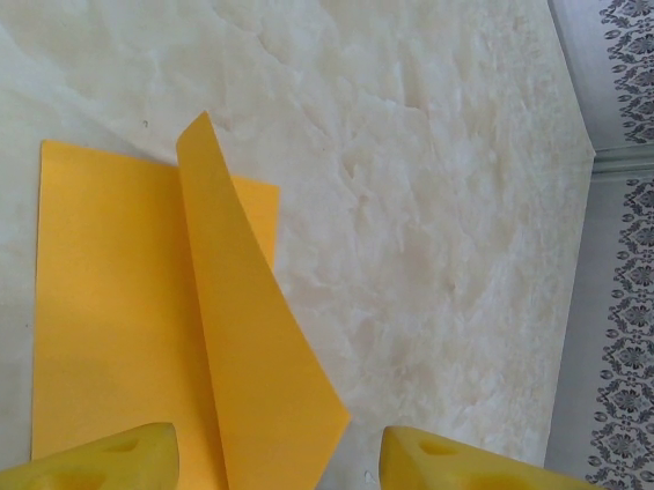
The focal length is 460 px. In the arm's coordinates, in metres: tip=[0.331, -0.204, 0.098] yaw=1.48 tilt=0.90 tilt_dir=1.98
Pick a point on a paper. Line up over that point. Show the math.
Paper: at (119, 346)
Where the gripper would land: (90, 372)
Error right in the picture ≈ 0.010 m
Error up in the picture ≈ 0.007 m
Picture right, in the arm's axes = (cos(yaw), sin(yaw)) = (cos(1.48), sin(1.48)) = (0.091, 0.996)
Picture up, in the arm's axes = (-sin(yaw), cos(yaw)) = (-0.996, 0.091)
Move = error right × picture right + error up × picture up = 0.010 × (0.091, 0.996) + 0.007 × (-0.996, 0.091) = (-0.006, 0.011) m
New position = tip + move = (0.331, -0.204) + (-0.006, 0.011) = (0.325, -0.193) m
Length of the move = √((-0.006)² + 0.011²) = 0.013 m
Lined up already (within 0.02 m)? 0.013 < 0.02, so yes
